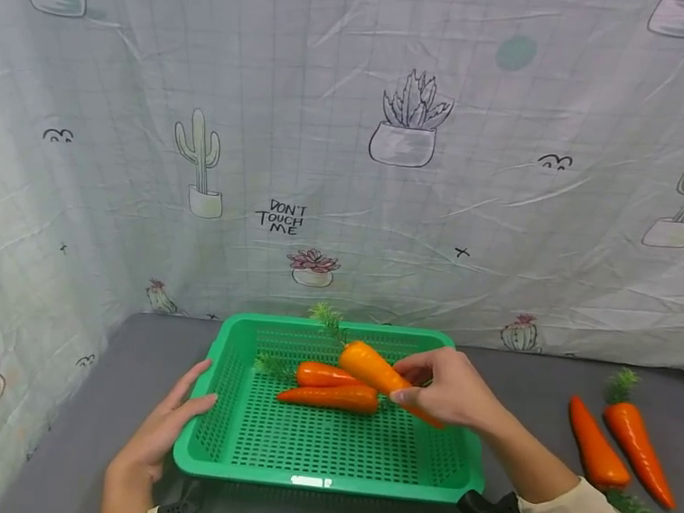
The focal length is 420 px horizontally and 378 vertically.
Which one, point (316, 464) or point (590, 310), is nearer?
point (316, 464)

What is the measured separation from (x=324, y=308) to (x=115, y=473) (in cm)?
30.1

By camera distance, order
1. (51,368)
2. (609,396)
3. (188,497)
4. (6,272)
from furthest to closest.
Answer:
1. (609,396)
2. (51,368)
3. (6,272)
4. (188,497)

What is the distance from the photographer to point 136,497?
0.423 m

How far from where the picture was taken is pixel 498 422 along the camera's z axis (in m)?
0.416

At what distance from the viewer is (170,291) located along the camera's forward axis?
719 mm

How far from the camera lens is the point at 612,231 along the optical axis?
1.937 ft

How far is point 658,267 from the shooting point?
2.034 ft

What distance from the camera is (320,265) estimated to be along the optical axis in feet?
2.183

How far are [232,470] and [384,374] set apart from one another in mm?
209

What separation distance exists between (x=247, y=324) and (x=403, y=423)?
0.282 metres

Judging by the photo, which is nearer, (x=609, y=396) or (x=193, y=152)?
(x=193, y=152)

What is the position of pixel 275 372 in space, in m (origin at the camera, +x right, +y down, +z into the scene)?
(-0.105, 0.202, 0.656)

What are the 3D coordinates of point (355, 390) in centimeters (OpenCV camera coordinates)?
(1.8, 21.7, 61.5)

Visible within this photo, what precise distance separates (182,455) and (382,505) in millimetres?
257

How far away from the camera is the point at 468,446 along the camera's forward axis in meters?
0.499

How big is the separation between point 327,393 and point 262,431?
0.110 m

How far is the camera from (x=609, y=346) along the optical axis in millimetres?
718

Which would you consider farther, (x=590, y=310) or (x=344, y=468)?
(x=590, y=310)

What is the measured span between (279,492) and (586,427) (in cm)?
44.2

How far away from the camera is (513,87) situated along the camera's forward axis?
1.572 ft

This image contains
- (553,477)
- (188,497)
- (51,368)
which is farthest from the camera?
(51,368)

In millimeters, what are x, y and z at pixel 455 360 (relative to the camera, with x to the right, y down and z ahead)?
(121, 124, 463)
